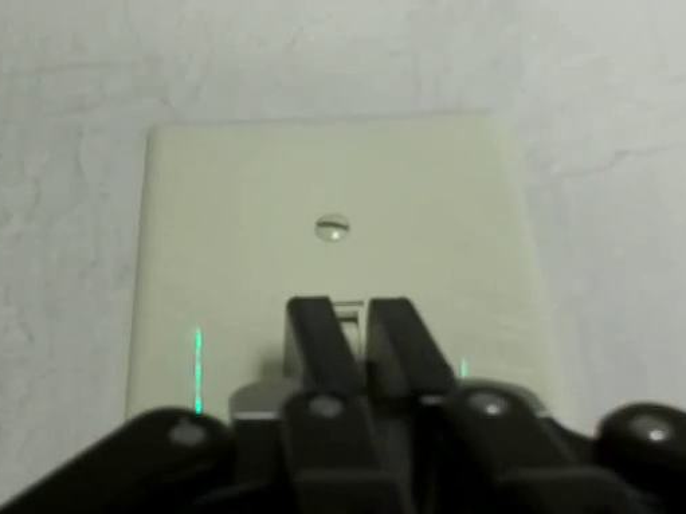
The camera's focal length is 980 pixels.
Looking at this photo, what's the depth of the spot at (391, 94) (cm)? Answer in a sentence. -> In camera coordinates, the spot at (391, 94) has a depth of 22.6cm.
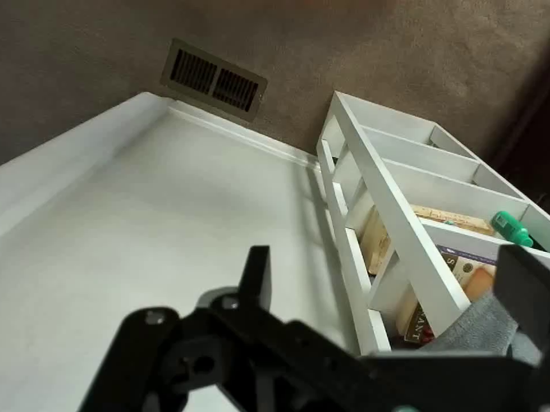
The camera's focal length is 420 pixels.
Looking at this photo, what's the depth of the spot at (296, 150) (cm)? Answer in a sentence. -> In camera coordinates, the spot at (296, 150) has a depth of 125.7cm.
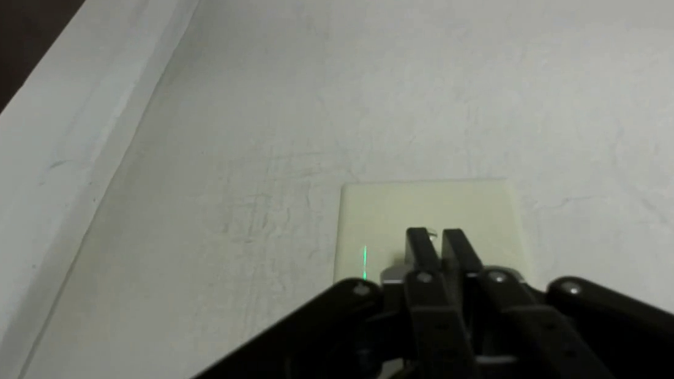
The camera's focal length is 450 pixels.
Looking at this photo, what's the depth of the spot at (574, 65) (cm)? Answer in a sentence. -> In camera coordinates, the spot at (574, 65) has a depth of 24.2cm.
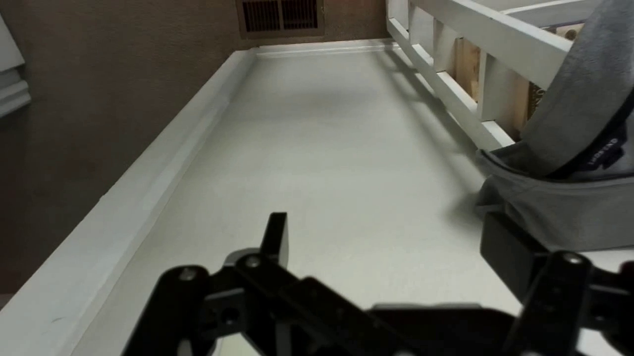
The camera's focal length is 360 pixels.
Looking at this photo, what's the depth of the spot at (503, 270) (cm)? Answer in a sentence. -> In camera coordinates, the spot at (503, 270) has a depth of 14.3cm.
